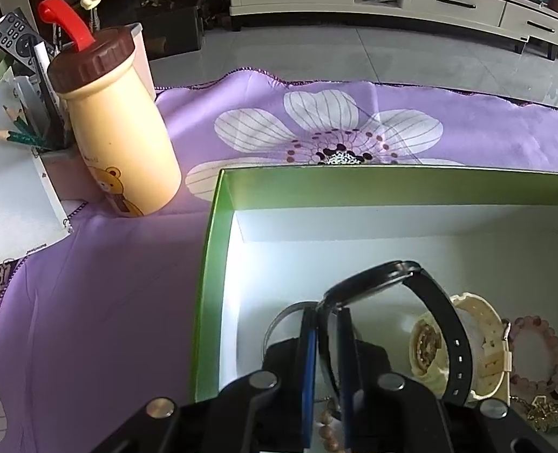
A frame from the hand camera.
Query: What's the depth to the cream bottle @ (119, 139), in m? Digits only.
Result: 0.201
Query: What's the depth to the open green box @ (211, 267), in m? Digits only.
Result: 0.150
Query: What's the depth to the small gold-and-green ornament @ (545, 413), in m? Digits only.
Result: 0.133
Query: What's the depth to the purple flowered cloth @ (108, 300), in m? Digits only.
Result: 0.213
